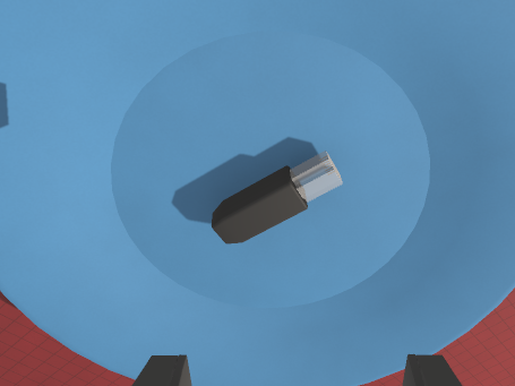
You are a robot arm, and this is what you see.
From the wrist camera, does the plate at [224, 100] show up left or right of the gripper? Answer: left
left or right of the gripper, the spot at [429, 323]? Answer: right
Going 8 in along the direction the fingers point: short of the plate still? Write 1 for yes and 0 for no. Answer: 0
What's the remaining forward stroke to the plug (inches)? Number only. Answer: 3.0
